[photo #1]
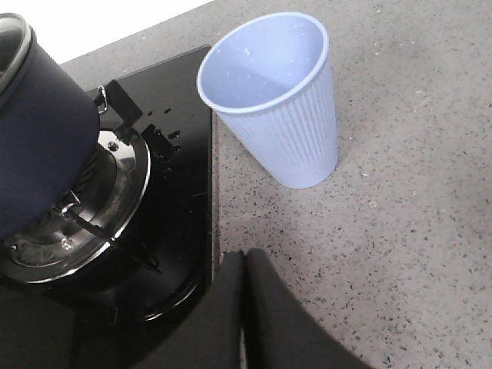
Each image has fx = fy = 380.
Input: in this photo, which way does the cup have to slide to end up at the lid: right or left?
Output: left
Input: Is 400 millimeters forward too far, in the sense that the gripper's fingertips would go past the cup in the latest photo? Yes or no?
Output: yes
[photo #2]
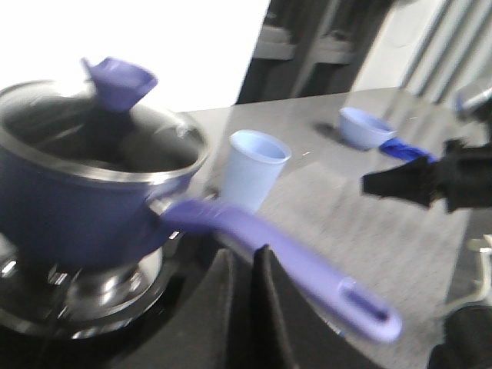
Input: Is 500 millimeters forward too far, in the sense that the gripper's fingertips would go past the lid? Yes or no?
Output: yes
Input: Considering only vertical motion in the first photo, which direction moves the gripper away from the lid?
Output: down
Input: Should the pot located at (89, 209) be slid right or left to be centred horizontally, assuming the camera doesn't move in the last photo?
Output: right
